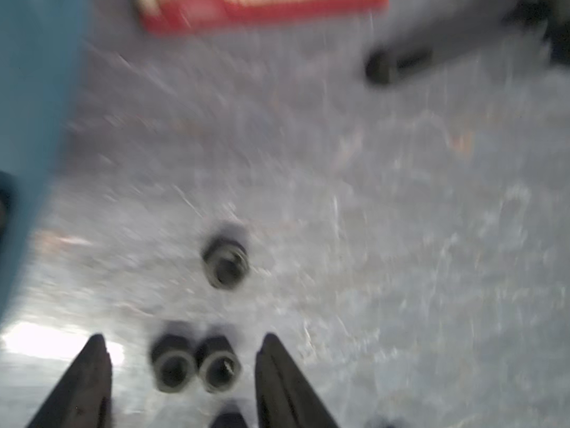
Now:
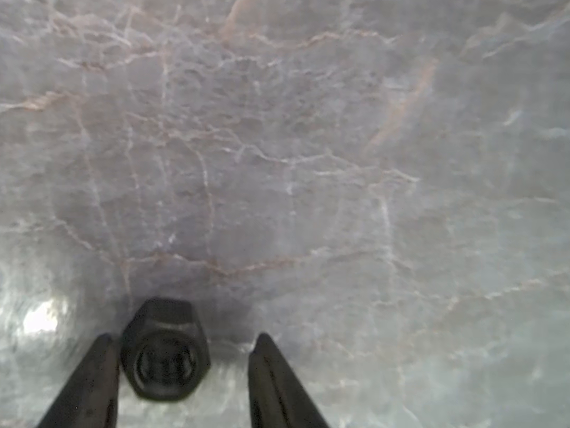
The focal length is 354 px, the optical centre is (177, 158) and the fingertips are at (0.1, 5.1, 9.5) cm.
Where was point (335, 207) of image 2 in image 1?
[312, 198]
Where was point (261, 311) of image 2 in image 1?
[271, 251]
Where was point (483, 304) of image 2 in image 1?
[379, 261]
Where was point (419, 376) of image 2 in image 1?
[346, 299]
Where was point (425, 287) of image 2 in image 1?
[352, 248]
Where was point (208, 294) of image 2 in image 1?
[246, 238]
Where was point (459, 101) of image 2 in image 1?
[373, 153]
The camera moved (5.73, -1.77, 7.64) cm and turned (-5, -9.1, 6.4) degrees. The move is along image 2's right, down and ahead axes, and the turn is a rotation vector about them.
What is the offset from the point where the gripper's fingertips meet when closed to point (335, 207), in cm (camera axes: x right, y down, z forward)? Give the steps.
Match in image 1: (312, 198)
Lens distortion: small
Without the rotation = (312, 198) rotated by (5, 9.1, -6.4) degrees = (383, 149)
Parallax in y = 149 - 207 = -58 px
Pixels from centre = 149 - 158 = -9 px
Depth = (focal length · move down - pixels from centre · move ahead) / parallax = (354 · (-1.77) - (-9) · 7.64) / (-58) = (-626.58 - (-68.76)) / (-58) = -557.82 / (-58) = 9.6 cm
Right of the camera = (x - centre x) · depth / focal length = (335 - 177) · 9.6 / 354 = 4.3 cm
Down from the camera = (y - centre y) · depth / focal length = (207 - 158) · 9.6 / 354 = 1.3 cm
Offset = (right, down, depth) - fingertips = (4.3, 1.3, 9.6) - (0.1, 5.1, 9.5) = (4.2, -3.8, 0.1) cm
Between the fingers? no
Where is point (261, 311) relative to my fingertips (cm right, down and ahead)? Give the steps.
Match in image 1: (271, 251)
Lens distortion: small
Without the rotation = (271, 251) rotated by (5, 9.1, -6.4) degrees = (341, 208)
Parallax in y = 208 - 311 = -103 px
Pixels from centre = 208 - 158 = 50 px
Depth = (focal length · move down - pixels from centre · move ahead) / parallax = (354 · (-1.77) - 50 · 7.64) / (-103) = (-626.58 - 382) / (-103) = -1008.58 / (-103) = 9.8 cm
Right of the camera ≈ 2.3 cm
Down from the camera ≈ 3.9 cm
Offset = (right, down, depth) - fingertips = (2.3, 3.9, 9.8) - (0.1, 5.1, 9.5) = (2.2, -1.2, 0.3) cm
Between the fingers? maybe
